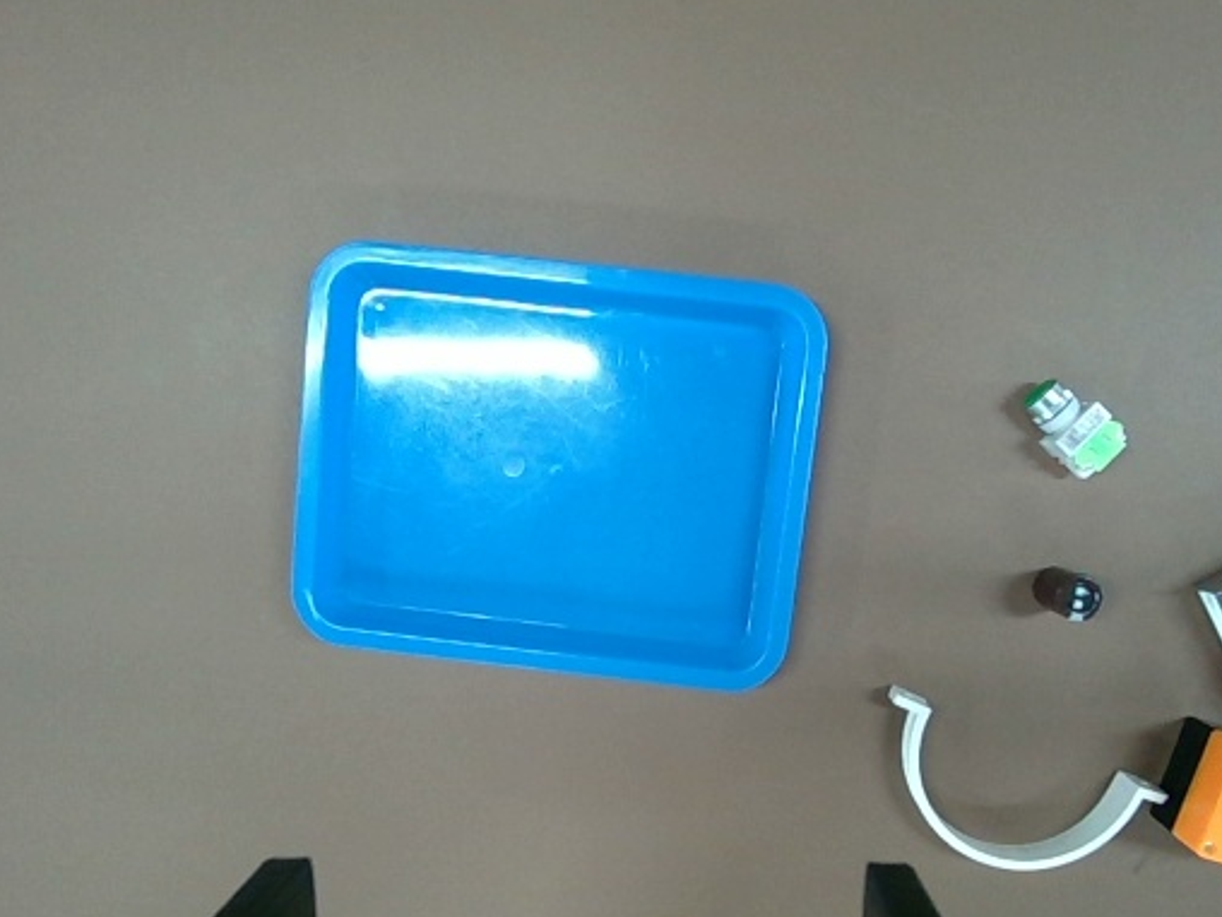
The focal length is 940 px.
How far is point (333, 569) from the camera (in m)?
0.636
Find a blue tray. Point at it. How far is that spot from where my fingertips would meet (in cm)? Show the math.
Where the fingertips would meet: pixel (588, 916), depth ≈ 16.4 cm
Blue tray: pixel (556, 456), depth ≈ 63.0 cm
Ahead = object depth - fingertip depth = 63.0 - 16.4 = 46.6 cm
Right of the fingertips ≈ -5.1 cm
Down from the fingertips ≈ -13.5 cm
Distance = √(ahead² + right² + down²) = √(46.6² + (-5.1)² + (-13.5)²) = 48.8 cm
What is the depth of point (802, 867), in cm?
66.5
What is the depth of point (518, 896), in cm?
67.4
